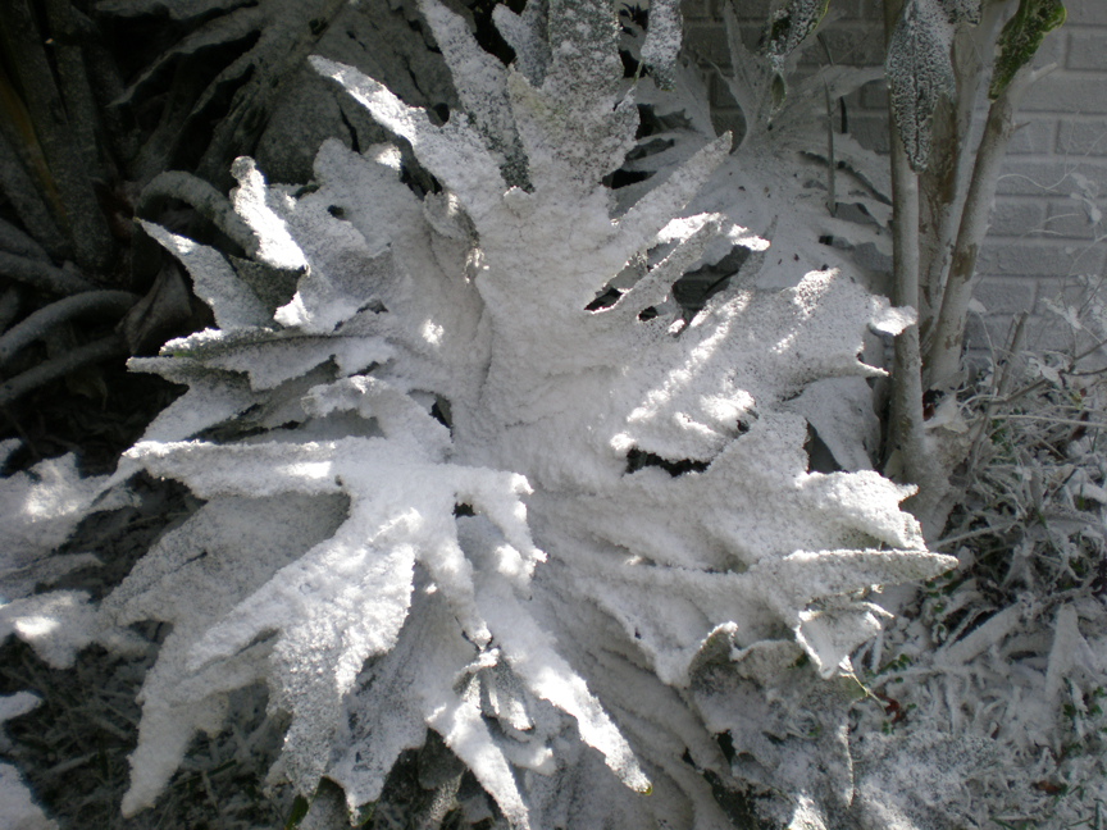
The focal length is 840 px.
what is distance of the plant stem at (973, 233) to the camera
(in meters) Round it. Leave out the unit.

1.07

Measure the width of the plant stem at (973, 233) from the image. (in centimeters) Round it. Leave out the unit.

3

